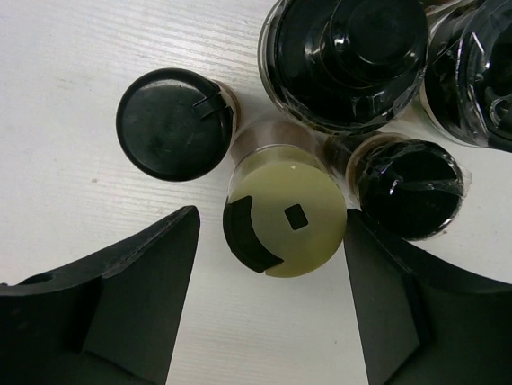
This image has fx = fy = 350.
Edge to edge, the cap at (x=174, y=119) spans 1.6in.
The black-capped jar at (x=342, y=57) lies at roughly 3.6in from the camera.
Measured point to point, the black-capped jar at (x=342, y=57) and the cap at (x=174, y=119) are 2.4in apart.
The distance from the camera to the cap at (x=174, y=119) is 4.8in.
